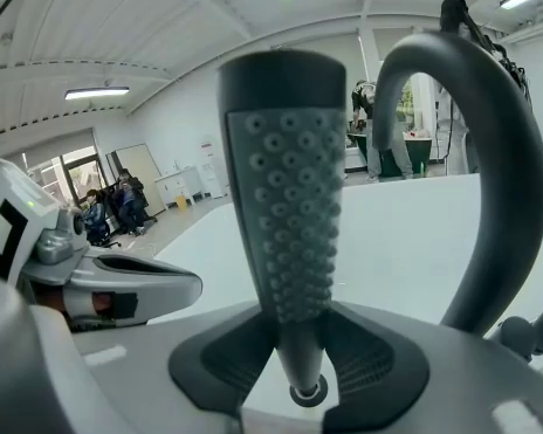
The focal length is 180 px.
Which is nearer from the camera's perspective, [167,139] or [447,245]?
[447,245]

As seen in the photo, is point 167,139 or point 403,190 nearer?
point 403,190

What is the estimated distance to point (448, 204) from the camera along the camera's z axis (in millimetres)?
515

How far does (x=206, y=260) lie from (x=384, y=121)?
0.69m

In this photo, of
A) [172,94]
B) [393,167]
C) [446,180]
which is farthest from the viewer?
[172,94]

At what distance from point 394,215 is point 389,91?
26.56 inches

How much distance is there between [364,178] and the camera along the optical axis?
2.44 m

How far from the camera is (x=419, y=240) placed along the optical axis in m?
0.60

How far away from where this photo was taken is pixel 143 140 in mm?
3921

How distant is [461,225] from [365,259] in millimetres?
471

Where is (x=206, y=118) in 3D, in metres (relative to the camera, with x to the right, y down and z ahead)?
(-1.317, -1.901, 3.199)

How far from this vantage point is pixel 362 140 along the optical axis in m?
2.23

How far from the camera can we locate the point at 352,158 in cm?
277.6

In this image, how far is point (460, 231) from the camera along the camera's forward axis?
510mm

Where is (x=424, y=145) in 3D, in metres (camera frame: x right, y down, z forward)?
(2.107, -1.031, 1.830)

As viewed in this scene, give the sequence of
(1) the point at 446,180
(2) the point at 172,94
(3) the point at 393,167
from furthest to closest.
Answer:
(2) the point at 172,94 → (3) the point at 393,167 → (1) the point at 446,180

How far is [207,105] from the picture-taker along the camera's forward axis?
3073 mm

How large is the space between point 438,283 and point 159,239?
122.31 inches

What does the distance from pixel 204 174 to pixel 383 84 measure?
12.664 feet

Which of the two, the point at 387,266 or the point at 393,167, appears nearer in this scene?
the point at 387,266

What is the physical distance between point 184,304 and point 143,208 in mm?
3894

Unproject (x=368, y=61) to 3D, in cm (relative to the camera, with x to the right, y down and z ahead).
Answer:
(143.1, -252.0, 200.3)

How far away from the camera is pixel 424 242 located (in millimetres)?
594
